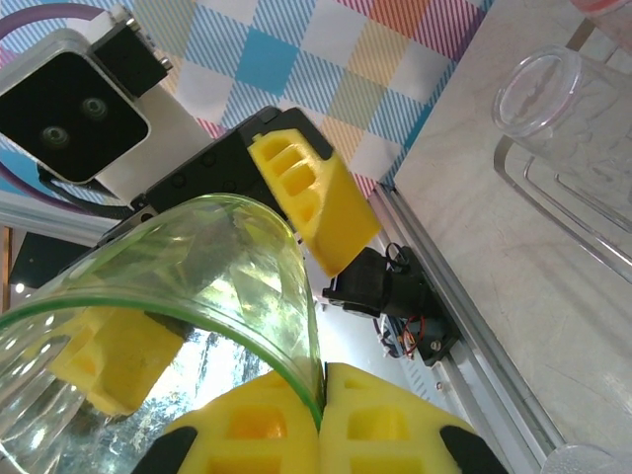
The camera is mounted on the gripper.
Input: How far away from the viewer does the spot at (259, 121) sit?
Options: 0.300 meters | 0.160 meters
Output: 0.160 meters
Input: Would the spot at (373, 219) be more than 0.06 meters from the camera in this shot?
Options: No | Yes
Output: Yes
Input: How far away from the viewer does the spot at (127, 404) sit?
Options: 0.167 meters | 0.071 meters | 0.109 meters
Output: 0.109 meters
Input: Estimate the camera's range to the spot at (107, 275).
Options: 0.117 meters | 0.066 meters
Output: 0.066 meters
Input: Depth reading at the spot at (551, 443)?
Options: 0.239 meters | 0.343 meters
Output: 0.343 meters
Input: Which one's further back, the spot at (243, 299) or the spot at (484, 374)?
Options: the spot at (484, 374) | the spot at (243, 299)
Output: the spot at (484, 374)
Input: Say how far the spot at (259, 121) is from the spot at (373, 219).
Options: 0.066 meters | 0.123 meters
Output: 0.066 meters
